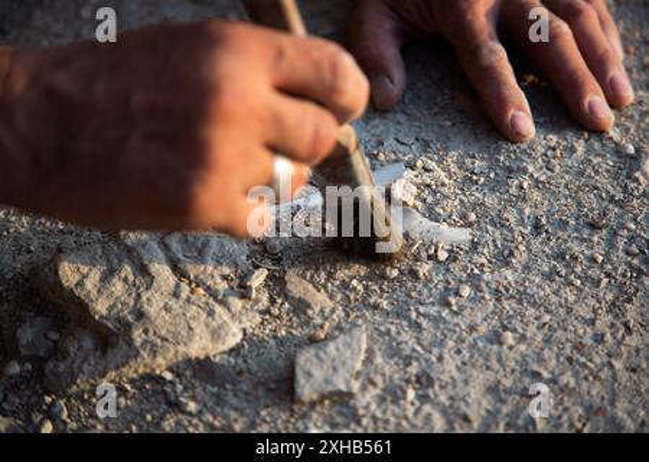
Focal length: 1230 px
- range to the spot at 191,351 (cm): 44.4
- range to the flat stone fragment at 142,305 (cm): 45.4
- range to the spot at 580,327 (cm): 46.0
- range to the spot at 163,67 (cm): 38.2
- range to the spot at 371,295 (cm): 46.9
